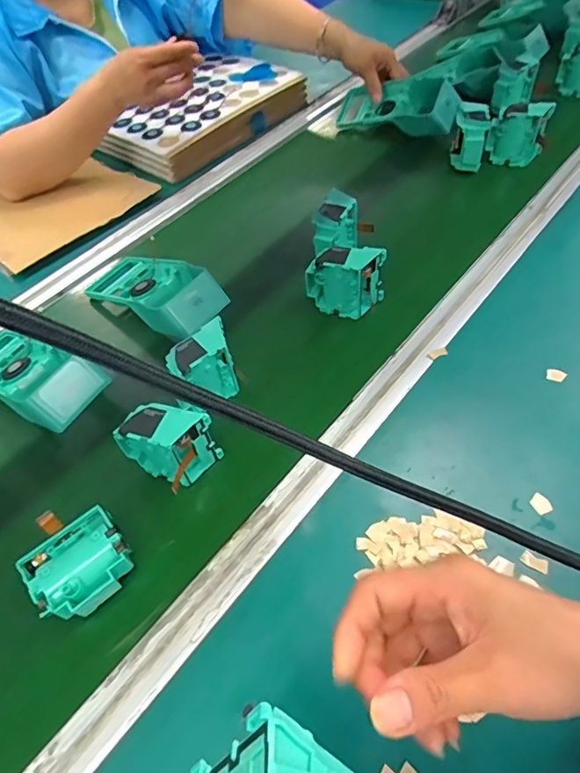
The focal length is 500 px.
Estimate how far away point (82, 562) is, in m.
0.39
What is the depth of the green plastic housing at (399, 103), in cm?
80.7
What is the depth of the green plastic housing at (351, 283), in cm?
56.3
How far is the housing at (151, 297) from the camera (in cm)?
60.3
